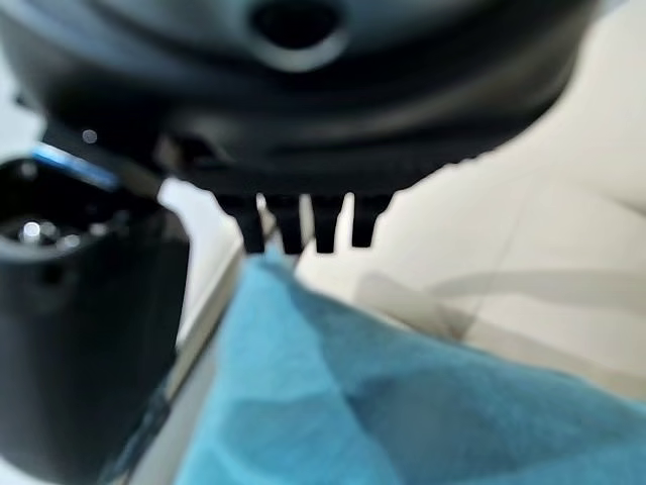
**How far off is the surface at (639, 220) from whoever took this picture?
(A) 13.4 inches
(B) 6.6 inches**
A

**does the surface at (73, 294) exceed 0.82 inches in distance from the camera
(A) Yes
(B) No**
A

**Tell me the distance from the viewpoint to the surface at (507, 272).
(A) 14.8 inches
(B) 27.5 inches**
A

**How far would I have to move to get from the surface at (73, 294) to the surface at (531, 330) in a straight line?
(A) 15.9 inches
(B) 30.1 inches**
A

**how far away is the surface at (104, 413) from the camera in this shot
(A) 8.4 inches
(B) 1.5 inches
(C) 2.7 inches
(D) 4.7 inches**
C

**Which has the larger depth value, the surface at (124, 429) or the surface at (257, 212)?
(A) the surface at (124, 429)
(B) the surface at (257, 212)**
B

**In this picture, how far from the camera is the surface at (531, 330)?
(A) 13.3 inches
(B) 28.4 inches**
A

